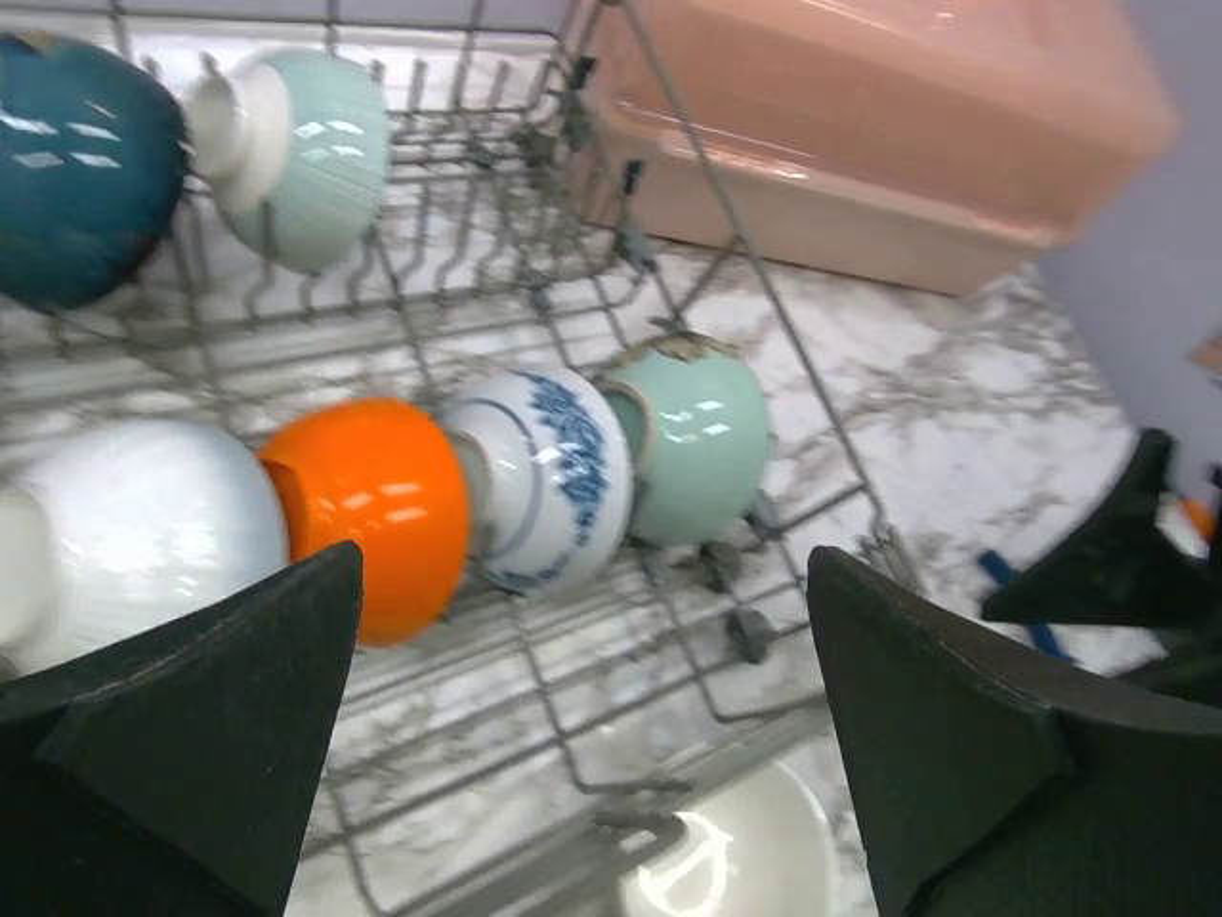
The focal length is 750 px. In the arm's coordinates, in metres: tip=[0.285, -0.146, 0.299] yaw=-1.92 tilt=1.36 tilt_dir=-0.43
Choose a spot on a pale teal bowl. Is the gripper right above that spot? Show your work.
Pale teal bowl: pixel (308, 144)
Where the gripper would land: (397, 739)
Gap right in the image ≈ -0.091 m
Gap up in the image ≈ 0.238 m
Image right, in the arm's axes = (cos(yaw), sin(yaw)) = (cos(-1.92), sin(-1.92)) = (-0.342, -0.940)
Image up, in the arm's axes = (-sin(yaw), cos(yaw)) = (0.940, -0.342)
Move = gap right × image right + gap up × image up = -0.091 × (-0.342, -0.940) + 0.238 × (0.940, -0.342) = (0.255, 0.004) m
Target = tip + move = (0.285, -0.146) + (0.255, 0.004) = (0.540, -0.142) m
Distance to move = √(0.255² + 0.004²) = 0.255 m
Lined up (within 0.02 m)? 0.255 ≥ 0.02, so no
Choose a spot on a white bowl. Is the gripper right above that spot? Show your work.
White bowl: pixel (134, 526)
Where the gripper would land: (397, 739)
Gap right in the image ≈ -0.112 m
Gap up in the image ≈ 0.047 m
Image right, in the arm's axes = (cos(yaw), sin(yaw)) = (cos(-1.92), sin(-1.92)) = (-0.342, -0.940)
Image up, in the arm's axes = (-sin(yaw), cos(yaw)) = (0.940, -0.342)
Move = gap right × image right + gap up × image up = -0.112 × (-0.342, -0.940) + 0.047 × (0.940, -0.342) = (0.082, 0.089) m
Target = tip + move = (0.285, -0.146) + (0.082, 0.089) = (0.367, -0.057) m
Distance to move = √(0.082² + 0.089²) = 0.121 m
Lined up (within 0.02 m)? 0.121 ≥ 0.02, so no
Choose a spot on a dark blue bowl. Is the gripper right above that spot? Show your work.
Dark blue bowl: pixel (67, 161)
Where the gripper would land: (397, 739)
Gap right in the image ≈ -0.173 m
Gap up in the image ≈ 0.191 m
Image right, in the arm's axes = (cos(yaw), sin(yaw)) = (cos(-1.92), sin(-1.92)) = (-0.342, -0.940)
Image up, in the arm's axes = (-sin(yaw), cos(yaw)) = (0.940, -0.342)
Move = gap right × image right + gap up × image up = -0.173 × (-0.342, -0.940) + 0.191 × (0.940, -0.342) = (0.239, 0.097) m
Target = tip + move = (0.285, -0.146) + (0.239, 0.097) = (0.524, -0.049) m
Distance to move = √(0.239² + 0.097²) = 0.258 m
Lined up (within 0.02 m)? 0.258 ≥ 0.02, so no
